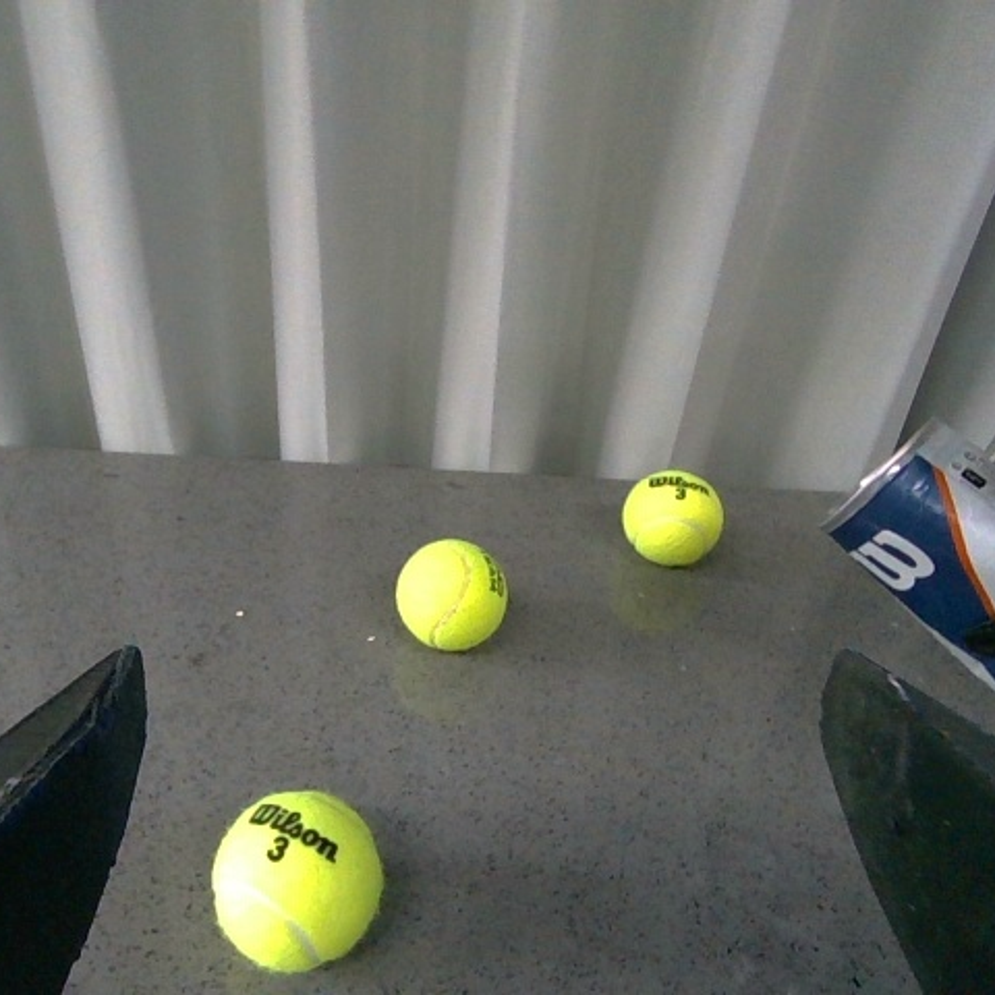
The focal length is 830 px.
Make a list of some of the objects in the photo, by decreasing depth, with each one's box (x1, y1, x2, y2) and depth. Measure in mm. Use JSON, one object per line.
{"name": "yellow tennis ball", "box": [622, 471, 723, 566], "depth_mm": 566}
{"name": "yellow tennis ball", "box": [396, 539, 508, 651], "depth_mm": 475}
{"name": "yellow tennis ball", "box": [211, 790, 383, 972], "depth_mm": 309}

